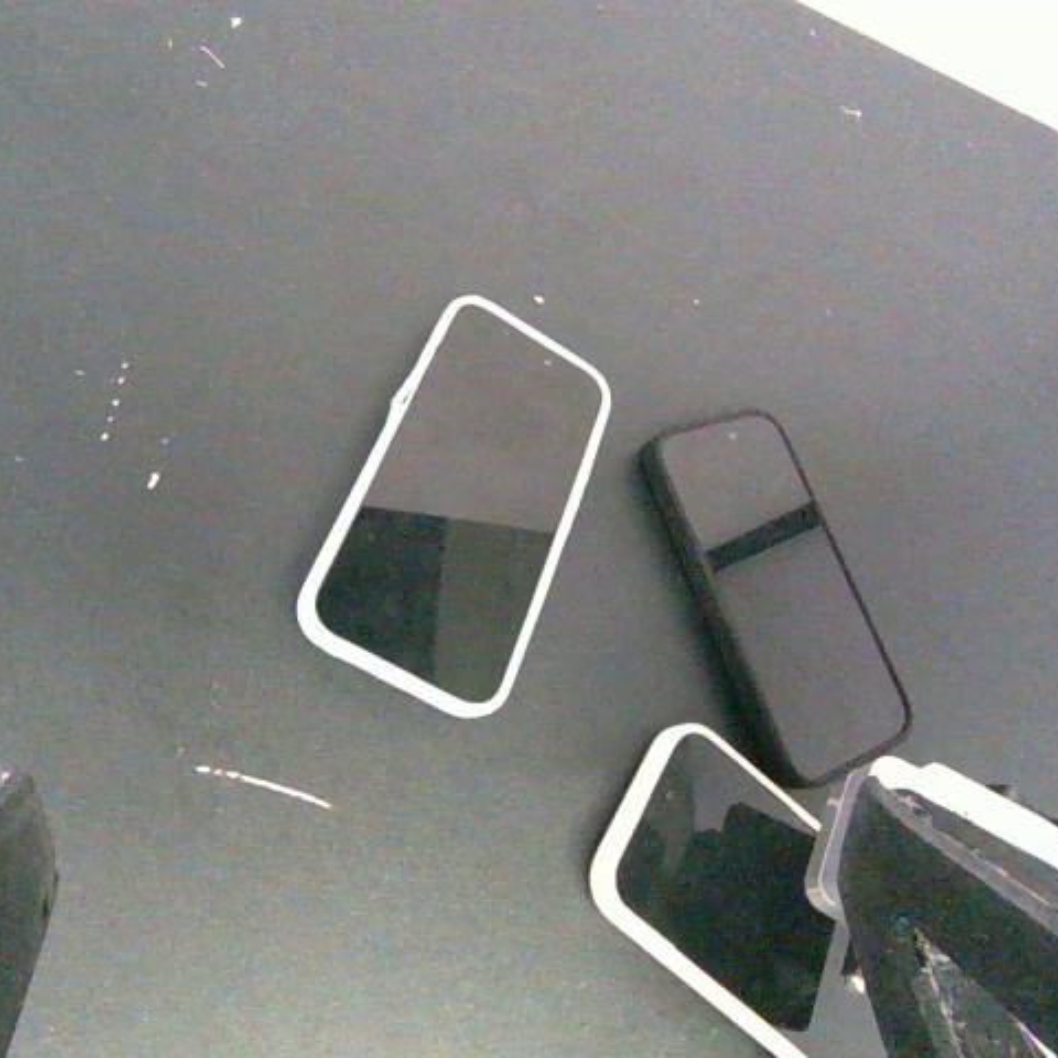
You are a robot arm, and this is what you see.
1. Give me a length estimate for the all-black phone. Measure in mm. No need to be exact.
150 mm
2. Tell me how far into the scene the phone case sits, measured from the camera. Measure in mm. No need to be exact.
276 mm
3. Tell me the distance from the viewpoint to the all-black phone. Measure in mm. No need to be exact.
353 mm
